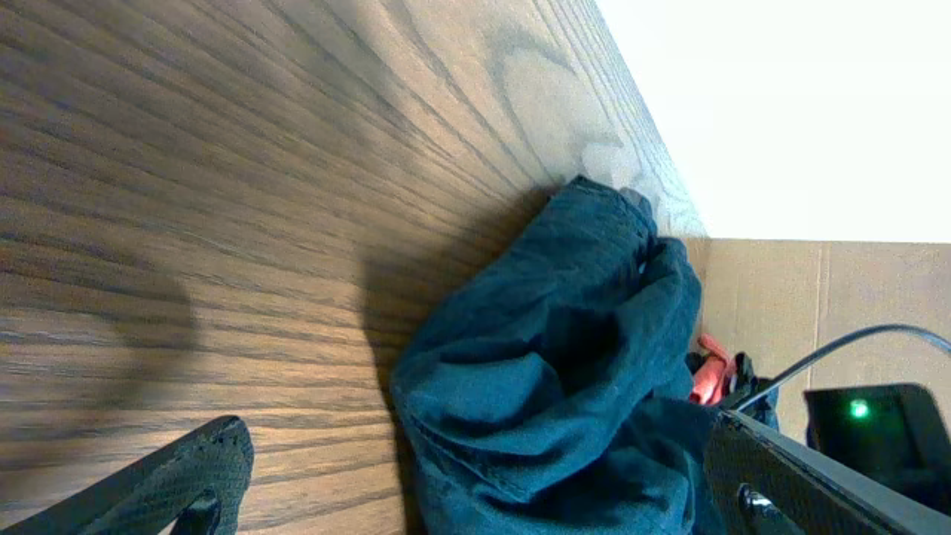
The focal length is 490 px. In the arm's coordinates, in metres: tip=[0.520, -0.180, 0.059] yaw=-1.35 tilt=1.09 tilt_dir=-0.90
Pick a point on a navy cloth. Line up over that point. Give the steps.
Navy cloth: at (556, 428)
Going straight down, the gripper lands at: (265, 384)
Gap right in the picture ≈ 0.083 m
Gap up in the picture ≈ -0.030 m
Picture right, in the arm's axes = (cos(yaw), sin(yaw)) = (cos(-1.35), sin(-1.35)) = (0.219, -0.976)
Picture up, in the arm's axes = (-sin(yaw), cos(yaw)) = (0.976, 0.219)
Move = gap right · picture right + gap up · picture up = 0.083 · (0.219, -0.976) + (-0.030) · (0.976, 0.219) = (-0.011, -0.088) m
Target = tip + move = (0.520, -0.180) + (-0.011, -0.088) = (0.509, -0.268) m
Distance to move = √((-0.011)² + (-0.088)²) = 0.089 m
Already lined up (within 0.02 m)? 0.089 ≥ 0.02, so no
